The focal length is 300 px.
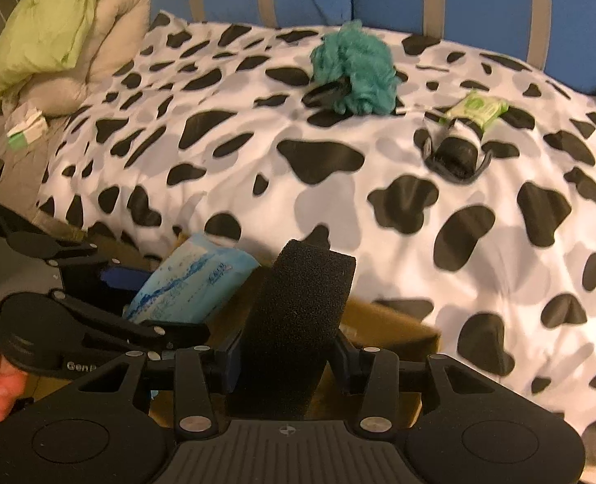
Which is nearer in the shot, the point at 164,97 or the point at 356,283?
the point at 356,283

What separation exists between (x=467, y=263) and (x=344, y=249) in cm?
11.5

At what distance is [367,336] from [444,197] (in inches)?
6.00

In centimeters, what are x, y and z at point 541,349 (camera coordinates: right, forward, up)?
(22.3, 20.1, -9.2)

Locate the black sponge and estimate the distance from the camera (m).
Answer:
(299, 318), 0.125 m

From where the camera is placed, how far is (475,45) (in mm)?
440

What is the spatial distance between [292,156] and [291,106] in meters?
0.11

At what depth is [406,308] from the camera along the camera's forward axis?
0.26m

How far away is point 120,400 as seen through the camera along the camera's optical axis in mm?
56

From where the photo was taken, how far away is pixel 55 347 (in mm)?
99

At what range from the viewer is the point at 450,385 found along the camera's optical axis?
0.224 feet

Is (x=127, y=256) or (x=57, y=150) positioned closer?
(x=127, y=256)

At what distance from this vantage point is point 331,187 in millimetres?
311

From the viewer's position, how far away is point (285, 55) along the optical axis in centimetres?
49.2

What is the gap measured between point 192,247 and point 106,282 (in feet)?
0.24

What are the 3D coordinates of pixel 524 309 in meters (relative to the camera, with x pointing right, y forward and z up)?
(0.200, 0.211, -0.055)

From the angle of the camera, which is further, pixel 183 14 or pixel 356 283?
pixel 183 14

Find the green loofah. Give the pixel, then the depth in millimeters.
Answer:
(355, 66), 306 millimeters

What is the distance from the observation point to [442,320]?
0.816 ft
